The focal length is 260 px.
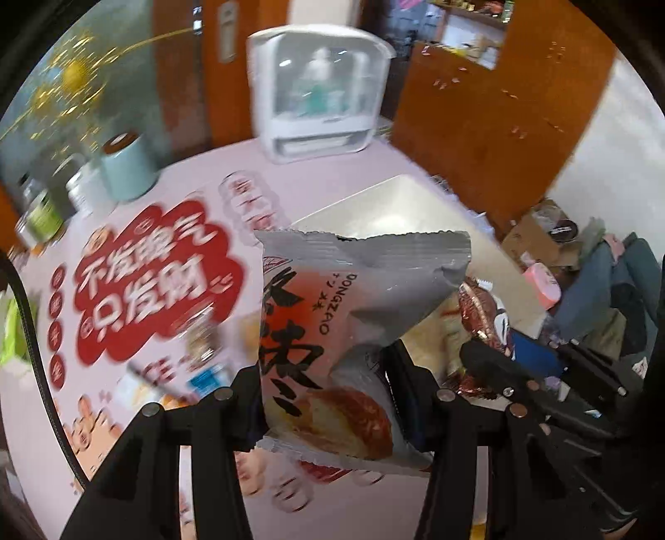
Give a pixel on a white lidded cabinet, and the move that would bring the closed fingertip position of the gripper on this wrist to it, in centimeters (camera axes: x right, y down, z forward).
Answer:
(320, 87), offset (-2.0, -43.0, 28.0)

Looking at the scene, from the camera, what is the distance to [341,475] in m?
0.231

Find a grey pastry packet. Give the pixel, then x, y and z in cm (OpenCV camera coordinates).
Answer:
(353, 315), at (0.7, 1.0, 7.7)

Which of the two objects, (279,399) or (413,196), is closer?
(279,399)

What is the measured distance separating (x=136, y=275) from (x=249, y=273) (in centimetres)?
20.0

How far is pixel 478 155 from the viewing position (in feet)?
4.725

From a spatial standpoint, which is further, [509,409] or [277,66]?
[277,66]

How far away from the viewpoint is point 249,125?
0.542m

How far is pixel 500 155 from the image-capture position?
128.9 centimetres

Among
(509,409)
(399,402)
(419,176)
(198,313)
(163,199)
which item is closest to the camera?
(509,409)

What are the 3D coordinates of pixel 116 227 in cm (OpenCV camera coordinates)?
(-43.2, -10.9, 37.2)

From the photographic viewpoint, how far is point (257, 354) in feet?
0.845

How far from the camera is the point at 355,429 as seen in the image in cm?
7.2

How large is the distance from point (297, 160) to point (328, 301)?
52.6cm

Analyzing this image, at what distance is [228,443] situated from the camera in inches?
2.37

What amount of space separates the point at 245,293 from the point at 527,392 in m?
0.333

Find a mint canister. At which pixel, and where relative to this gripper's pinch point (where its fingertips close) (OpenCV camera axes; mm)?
[125, 166], offset (-409, -264, 216)

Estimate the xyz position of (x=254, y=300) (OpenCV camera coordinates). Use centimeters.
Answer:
(-10.3, 2.5, 33.7)

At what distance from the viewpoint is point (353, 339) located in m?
0.076

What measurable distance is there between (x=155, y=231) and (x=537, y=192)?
1.890 meters
